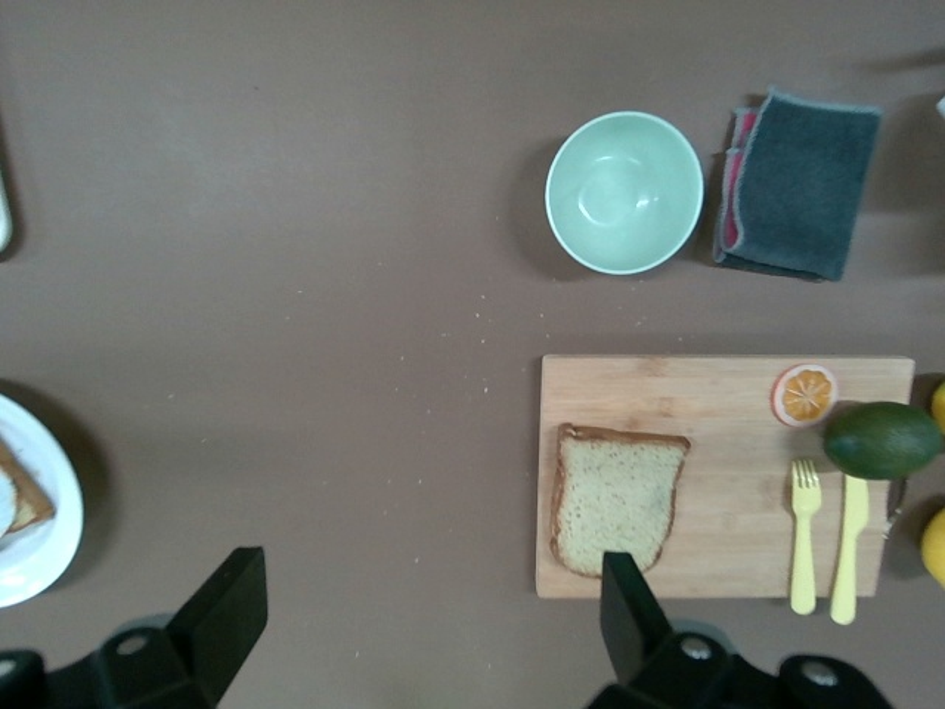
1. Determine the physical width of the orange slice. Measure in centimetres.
Around 5.8 cm
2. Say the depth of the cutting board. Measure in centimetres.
Around 53.9 cm
